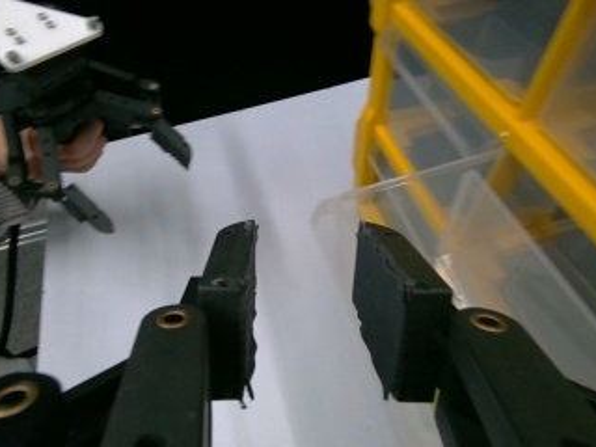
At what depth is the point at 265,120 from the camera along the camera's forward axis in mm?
521

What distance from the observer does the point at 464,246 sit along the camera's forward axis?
0.756 feet

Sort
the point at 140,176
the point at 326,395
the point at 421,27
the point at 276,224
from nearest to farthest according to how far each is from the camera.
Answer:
the point at 421,27 < the point at 326,395 < the point at 276,224 < the point at 140,176

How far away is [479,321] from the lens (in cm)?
7.1

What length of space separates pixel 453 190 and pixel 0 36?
0.272 metres

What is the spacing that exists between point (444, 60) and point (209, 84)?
0.506 meters

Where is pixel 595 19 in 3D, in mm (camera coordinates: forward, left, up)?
(147, -102, 70)

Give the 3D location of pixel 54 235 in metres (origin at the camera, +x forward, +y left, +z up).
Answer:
(0.418, 0.264, -0.013)

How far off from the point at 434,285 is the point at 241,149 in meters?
0.438

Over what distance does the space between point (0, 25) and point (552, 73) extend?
28.8 centimetres

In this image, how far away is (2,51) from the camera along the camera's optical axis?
22.5cm

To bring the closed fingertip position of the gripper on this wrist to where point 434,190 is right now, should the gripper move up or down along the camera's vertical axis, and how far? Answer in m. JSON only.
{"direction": "up", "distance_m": 0.023}

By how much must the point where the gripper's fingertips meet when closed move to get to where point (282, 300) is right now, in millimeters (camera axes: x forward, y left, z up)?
(259, 15, -64)

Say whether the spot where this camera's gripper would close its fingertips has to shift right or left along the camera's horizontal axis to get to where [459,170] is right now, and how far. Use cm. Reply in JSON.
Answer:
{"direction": "right", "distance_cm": 7.6}

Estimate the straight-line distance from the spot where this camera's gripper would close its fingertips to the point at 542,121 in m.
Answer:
0.132

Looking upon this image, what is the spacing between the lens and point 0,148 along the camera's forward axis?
1.031 feet

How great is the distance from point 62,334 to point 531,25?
40.3 cm

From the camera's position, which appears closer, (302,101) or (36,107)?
(36,107)

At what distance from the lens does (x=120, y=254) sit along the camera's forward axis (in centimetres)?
40.4

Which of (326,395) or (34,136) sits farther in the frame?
(326,395)

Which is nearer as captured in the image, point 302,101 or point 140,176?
point 140,176

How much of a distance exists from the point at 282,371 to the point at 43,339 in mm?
219

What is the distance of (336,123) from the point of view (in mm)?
514

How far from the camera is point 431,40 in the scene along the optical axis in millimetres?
228

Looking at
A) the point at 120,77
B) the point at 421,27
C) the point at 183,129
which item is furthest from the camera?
the point at 183,129

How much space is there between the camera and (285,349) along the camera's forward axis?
345 millimetres

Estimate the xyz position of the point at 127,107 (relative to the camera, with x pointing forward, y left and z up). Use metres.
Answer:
(0.290, 0.126, 0.086)
